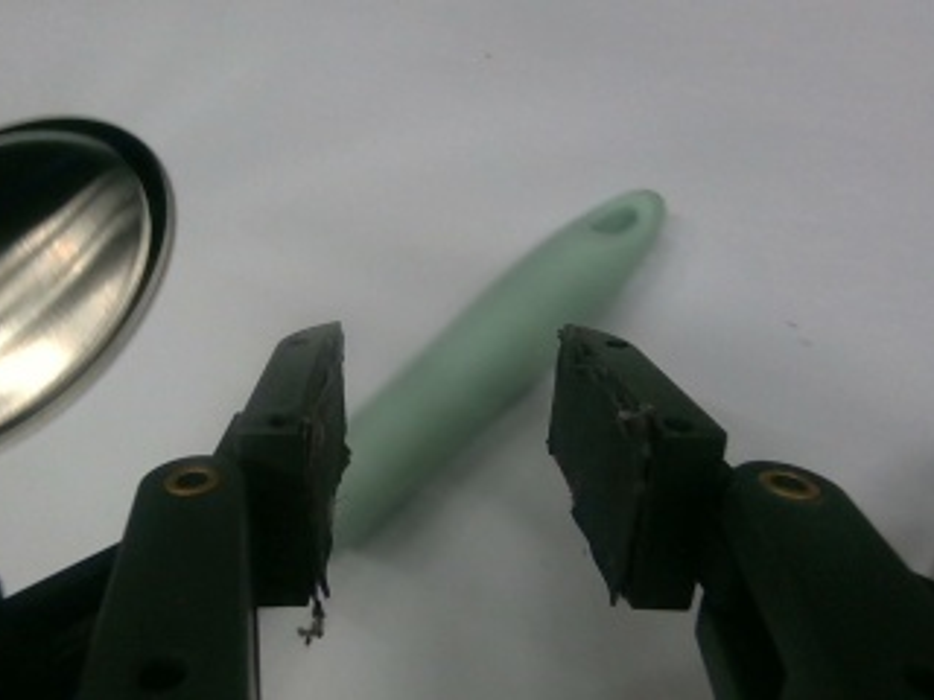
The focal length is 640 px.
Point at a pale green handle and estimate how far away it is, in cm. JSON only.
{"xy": [488, 357], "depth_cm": 16.2}
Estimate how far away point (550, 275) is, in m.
0.17
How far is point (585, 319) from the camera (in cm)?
16.7
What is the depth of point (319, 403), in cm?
8.5
